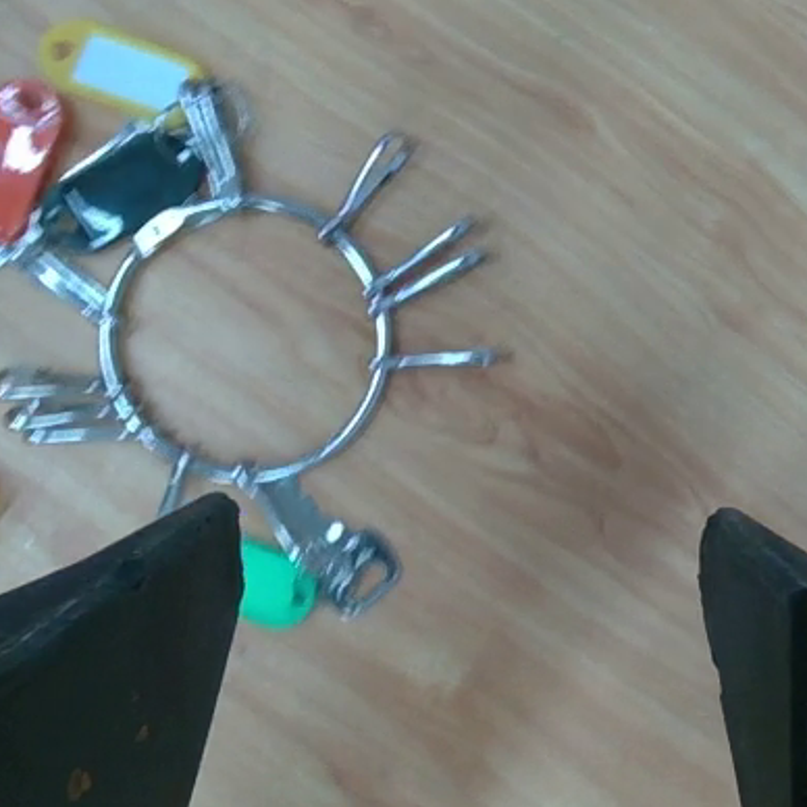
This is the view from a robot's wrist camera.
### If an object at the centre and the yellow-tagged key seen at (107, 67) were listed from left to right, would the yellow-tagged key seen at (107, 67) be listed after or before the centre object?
before

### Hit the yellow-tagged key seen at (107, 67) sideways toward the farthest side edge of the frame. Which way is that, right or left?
right

